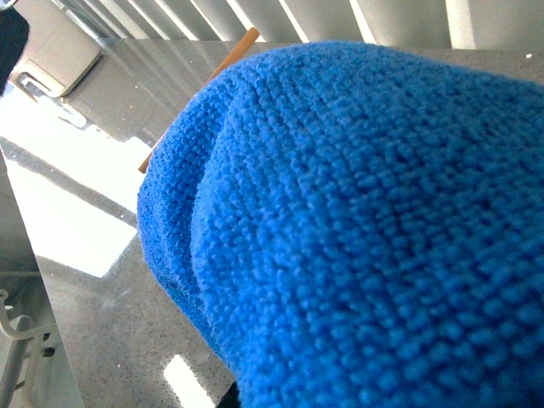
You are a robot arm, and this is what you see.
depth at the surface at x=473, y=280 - 5 centimeters
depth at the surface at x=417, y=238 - 5 centimeters
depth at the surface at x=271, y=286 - 6 centimeters
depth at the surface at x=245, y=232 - 7 centimeters
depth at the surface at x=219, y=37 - 91 centimeters
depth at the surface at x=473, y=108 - 7 centimeters
